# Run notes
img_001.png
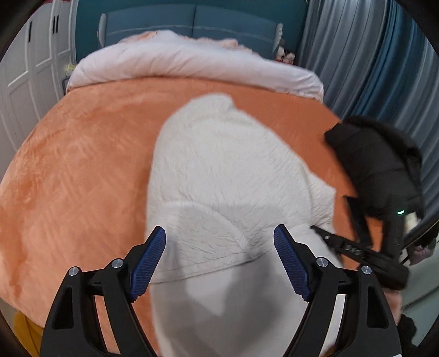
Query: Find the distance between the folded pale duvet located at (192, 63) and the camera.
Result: Approx. 71.5 cm
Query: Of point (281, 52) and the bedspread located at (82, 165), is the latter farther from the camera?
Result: No
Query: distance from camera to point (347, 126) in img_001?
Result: Approx. 48.7 cm
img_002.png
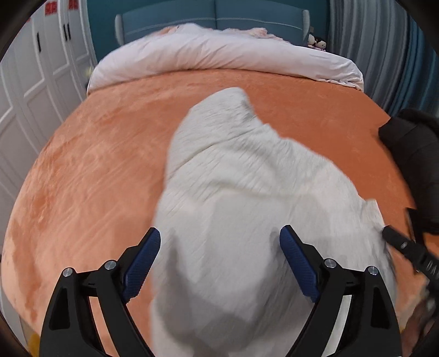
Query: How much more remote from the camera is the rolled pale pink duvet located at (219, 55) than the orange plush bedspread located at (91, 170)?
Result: Approx. 32.6 cm
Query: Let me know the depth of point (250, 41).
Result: Approx. 59.5 cm
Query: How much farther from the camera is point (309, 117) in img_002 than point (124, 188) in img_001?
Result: 10.2 cm
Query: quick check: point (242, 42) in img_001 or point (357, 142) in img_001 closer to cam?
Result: Point (357, 142) in img_001
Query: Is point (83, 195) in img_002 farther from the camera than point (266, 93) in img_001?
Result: No
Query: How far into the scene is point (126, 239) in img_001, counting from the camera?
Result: Approx. 23.8 cm
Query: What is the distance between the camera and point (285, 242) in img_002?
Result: Approx. 10.1 cm
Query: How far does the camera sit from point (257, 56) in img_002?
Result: Approx. 61.4 cm
